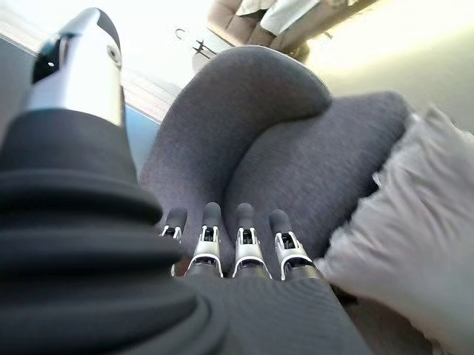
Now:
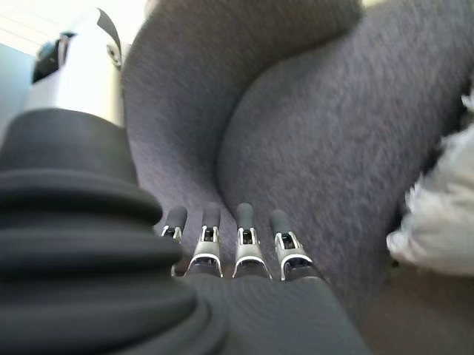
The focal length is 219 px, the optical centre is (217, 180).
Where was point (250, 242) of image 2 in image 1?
on the gripper
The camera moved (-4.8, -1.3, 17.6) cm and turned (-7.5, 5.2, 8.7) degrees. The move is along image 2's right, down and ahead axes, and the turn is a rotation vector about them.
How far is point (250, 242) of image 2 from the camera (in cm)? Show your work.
Same point in image 1: it moves with the camera, so can't triangulate
Estimated depth ≈ 12.4 cm
